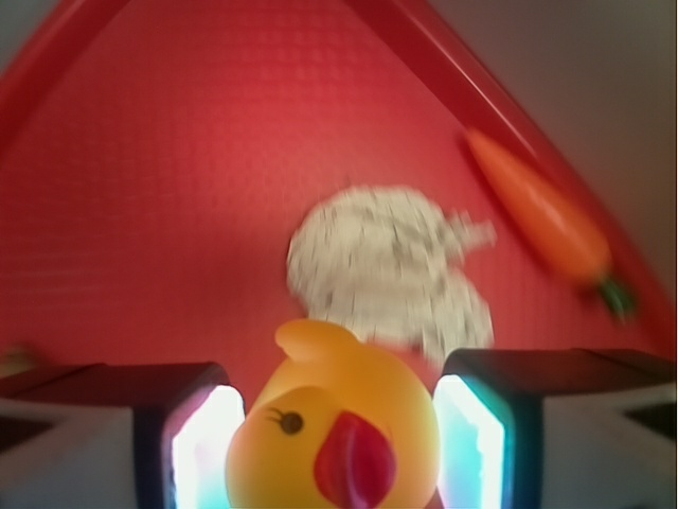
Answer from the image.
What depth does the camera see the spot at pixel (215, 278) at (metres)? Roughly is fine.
0.17
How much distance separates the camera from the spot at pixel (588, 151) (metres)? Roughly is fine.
0.18
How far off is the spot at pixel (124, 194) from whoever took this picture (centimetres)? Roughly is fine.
16
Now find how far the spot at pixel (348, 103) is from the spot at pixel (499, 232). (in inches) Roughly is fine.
4
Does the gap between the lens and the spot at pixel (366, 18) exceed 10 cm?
yep
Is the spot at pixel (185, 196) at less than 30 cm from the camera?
yep
